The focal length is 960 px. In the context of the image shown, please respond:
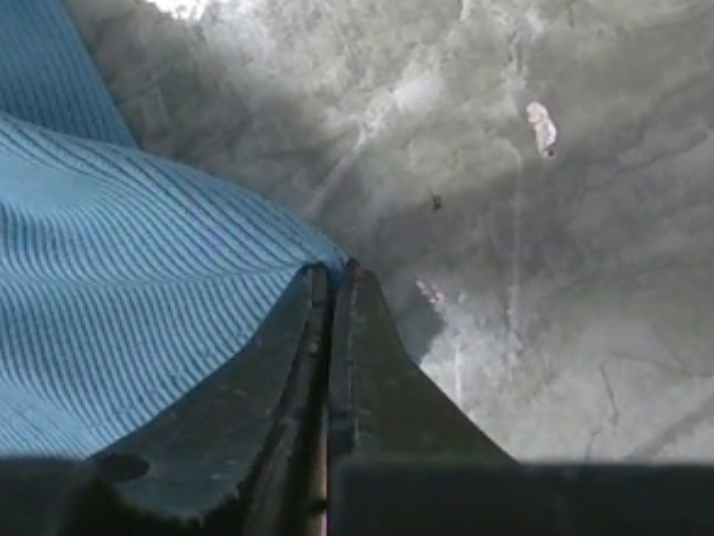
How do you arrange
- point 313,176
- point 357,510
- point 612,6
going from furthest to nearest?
point 313,176 > point 612,6 > point 357,510

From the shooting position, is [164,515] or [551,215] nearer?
[164,515]

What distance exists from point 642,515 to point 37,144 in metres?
0.136

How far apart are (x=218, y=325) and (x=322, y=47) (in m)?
0.051

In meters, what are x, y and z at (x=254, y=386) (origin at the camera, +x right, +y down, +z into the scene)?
(-0.010, 0.012, 0.099)

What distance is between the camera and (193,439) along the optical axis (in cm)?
8.5

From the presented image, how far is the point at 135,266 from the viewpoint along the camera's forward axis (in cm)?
16.1

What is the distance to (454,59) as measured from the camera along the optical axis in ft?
0.473

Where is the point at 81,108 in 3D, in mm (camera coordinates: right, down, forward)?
(-46, -27, 158)

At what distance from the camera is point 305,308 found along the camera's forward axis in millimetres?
126

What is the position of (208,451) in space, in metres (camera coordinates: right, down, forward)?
(-0.012, 0.015, 0.082)

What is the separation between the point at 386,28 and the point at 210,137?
3.7 centimetres

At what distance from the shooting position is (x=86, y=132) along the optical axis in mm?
159

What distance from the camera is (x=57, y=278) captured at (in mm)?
167

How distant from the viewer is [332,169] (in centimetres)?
15.8

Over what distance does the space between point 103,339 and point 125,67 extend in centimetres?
4.8

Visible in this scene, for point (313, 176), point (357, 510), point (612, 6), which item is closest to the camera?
point (357, 510)

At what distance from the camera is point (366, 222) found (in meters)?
0.160

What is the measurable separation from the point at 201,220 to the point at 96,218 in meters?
0.019

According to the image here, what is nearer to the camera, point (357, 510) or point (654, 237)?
point (357, 510)

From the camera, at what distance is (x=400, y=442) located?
83mm

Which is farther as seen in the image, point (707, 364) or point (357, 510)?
point (707, 364)

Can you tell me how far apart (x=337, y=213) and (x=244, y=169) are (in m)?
0.018
